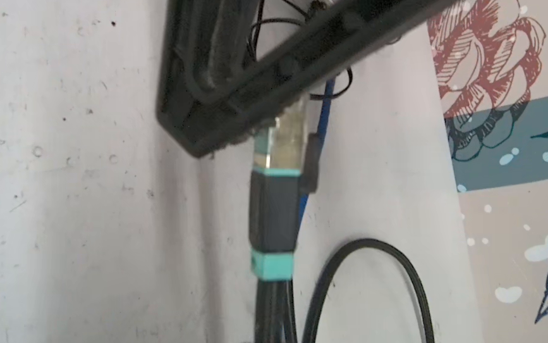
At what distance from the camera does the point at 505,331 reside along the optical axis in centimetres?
51.6

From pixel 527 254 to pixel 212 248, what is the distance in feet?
1.422

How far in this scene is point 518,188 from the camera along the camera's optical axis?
502 millimetres

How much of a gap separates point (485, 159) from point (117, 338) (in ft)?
1.568

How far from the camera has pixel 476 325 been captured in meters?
0.473

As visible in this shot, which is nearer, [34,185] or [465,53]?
[34,185]

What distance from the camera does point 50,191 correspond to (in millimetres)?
153

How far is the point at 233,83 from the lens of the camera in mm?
84

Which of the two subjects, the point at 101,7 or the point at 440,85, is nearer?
the point at 101,7

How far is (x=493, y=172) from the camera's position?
1.690 ft

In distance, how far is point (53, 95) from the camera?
0.156m

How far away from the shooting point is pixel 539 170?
48.9cm

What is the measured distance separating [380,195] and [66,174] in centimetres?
25.2

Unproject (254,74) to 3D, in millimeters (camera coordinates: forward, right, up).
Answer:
(81, -4, 18)

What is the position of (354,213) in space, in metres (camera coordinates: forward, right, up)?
(0.315, 0.058, -0.026)

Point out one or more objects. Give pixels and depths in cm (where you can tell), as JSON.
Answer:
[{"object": "plug", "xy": [277, 201], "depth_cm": 9.0}, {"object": "black cable", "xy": [270, 305]}]

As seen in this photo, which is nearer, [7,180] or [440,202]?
[7,180]

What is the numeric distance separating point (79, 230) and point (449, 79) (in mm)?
499
